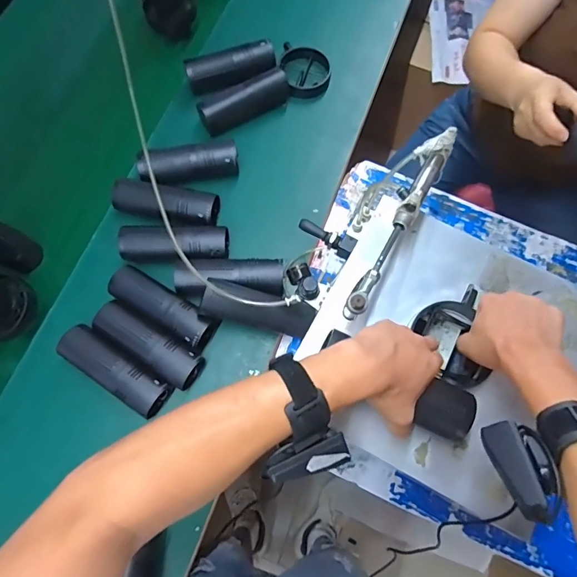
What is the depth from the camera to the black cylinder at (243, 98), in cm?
72.9
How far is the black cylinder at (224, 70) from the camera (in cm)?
74.4
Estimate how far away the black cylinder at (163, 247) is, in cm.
62.8
